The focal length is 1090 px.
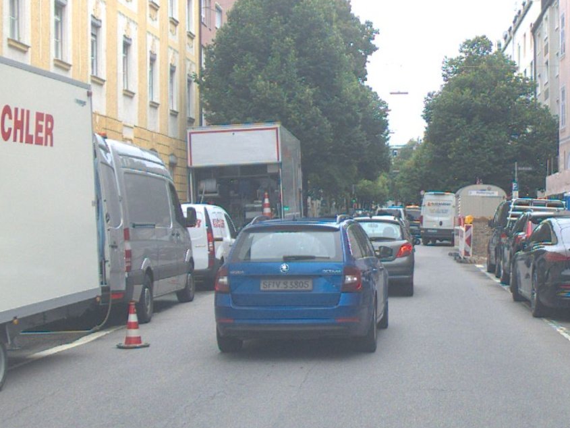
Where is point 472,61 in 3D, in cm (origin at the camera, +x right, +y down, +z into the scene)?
(1128, -873, 6489)

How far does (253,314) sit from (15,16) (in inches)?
835

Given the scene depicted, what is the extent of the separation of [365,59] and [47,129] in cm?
6732

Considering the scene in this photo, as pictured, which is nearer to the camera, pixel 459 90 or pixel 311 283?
pixel 311 283

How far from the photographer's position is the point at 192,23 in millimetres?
52269

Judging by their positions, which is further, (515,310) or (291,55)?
(291,55)

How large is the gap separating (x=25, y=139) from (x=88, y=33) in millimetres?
25776

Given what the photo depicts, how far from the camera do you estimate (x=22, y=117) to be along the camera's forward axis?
10.4 meters

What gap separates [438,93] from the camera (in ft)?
212

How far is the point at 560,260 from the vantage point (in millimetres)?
15794

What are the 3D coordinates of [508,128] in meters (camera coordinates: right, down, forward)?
(12.82, -4.65, 61.82)

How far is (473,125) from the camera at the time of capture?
60917mm

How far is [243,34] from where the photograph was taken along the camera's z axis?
157ft

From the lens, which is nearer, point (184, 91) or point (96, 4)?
point (96, 4)

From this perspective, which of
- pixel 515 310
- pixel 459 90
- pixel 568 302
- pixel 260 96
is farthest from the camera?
pixel 459 90

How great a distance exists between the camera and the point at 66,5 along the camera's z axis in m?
33.6

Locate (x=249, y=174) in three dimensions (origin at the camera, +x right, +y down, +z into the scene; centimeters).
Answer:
(-103, -108, 3155)

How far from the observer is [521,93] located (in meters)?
64.7

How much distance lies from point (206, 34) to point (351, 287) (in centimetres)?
4583

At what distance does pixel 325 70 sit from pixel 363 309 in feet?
123

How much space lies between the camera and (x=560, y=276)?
15.7 meters

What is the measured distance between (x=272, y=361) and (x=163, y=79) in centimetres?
3555

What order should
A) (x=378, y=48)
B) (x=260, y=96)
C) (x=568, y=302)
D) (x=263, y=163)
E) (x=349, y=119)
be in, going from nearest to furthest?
(x=568, y=302) < (x=263, y=163) < (x=260, y=96) < (x=349, y=119) < (x=378, y=48)
